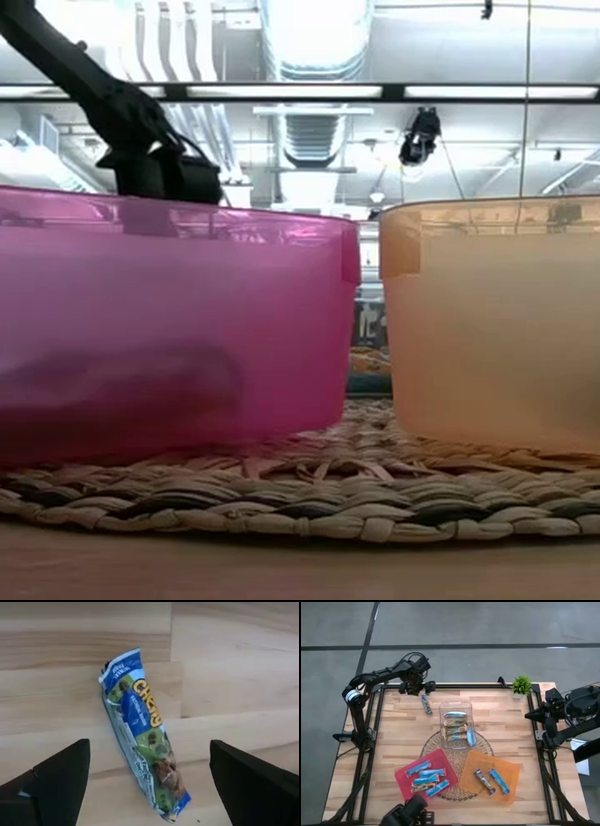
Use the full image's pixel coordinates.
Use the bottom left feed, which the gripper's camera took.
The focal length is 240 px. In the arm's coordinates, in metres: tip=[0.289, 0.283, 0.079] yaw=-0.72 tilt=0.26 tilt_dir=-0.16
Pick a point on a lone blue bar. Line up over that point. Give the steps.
Lone blue bar: pixel (144, 729)
Spot straight below the gripper: (130, 725)
Error right in the picture ≈ 0.009 m
Error up in the picture ≈ -0.004 m
Picture right, in the arm's axes = (cos(yaw), sin(yaw)) = (cos(-0.72), sin(-0.72)) = (0.752, -0.659)
Picture up, in the arm's axes = (-sin(yaw), cos(yaw)) = (0.659, 0.752)
Move = error right × picture right + error up × picture up = 0.009 × (0.752, -0.659) + (-0.004) × (0.659, 0.752) = (0.004, -0.009) m
Goal = tip + move = (0.289, 0.283) + (0.004, -0.009) = (0.293, 0.274) m
Distance to move = √(0.004² + (-0.009)²) = 0.010 m
Lined up already (within 0.02 m)? 0.010 < 0.02, so yes
